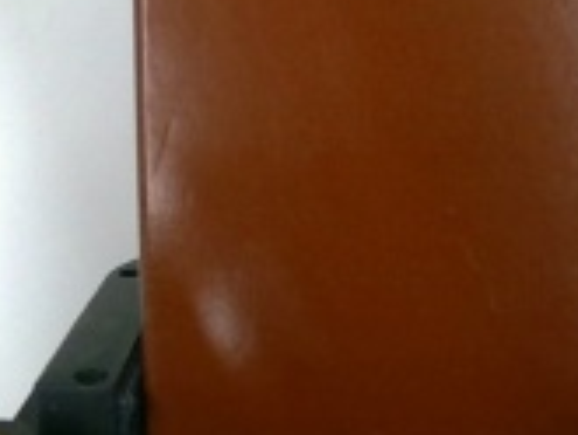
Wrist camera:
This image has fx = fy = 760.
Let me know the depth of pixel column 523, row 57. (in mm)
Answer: It's roughly 68 mm from the lens.
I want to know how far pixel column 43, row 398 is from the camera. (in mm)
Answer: About 69 mm from the camera.
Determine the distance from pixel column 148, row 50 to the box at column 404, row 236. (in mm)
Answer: Close to 28 mm.
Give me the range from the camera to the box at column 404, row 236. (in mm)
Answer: 69 mm.
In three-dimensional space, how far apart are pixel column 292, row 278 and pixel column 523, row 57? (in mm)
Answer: I'd say 29 mm.
